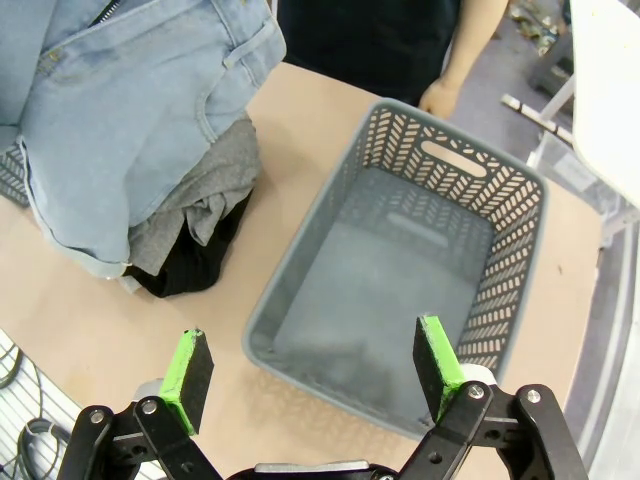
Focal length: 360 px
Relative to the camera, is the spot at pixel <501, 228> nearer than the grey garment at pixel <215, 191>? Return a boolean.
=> False
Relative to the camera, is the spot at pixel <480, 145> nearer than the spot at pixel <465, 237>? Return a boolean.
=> True
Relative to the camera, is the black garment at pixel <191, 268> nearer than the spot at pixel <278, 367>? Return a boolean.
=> False
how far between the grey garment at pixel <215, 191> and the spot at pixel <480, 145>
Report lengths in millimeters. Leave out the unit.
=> 287
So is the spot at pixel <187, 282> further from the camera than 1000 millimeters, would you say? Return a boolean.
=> False
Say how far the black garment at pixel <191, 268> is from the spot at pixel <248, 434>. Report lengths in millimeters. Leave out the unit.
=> 200
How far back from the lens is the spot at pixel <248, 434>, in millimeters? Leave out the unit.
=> 374
